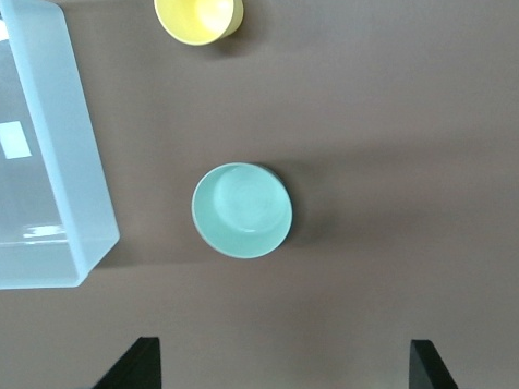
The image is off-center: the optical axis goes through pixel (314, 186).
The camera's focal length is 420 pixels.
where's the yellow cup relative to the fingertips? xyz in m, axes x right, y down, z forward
(-0.120, -0.268, 0.306)

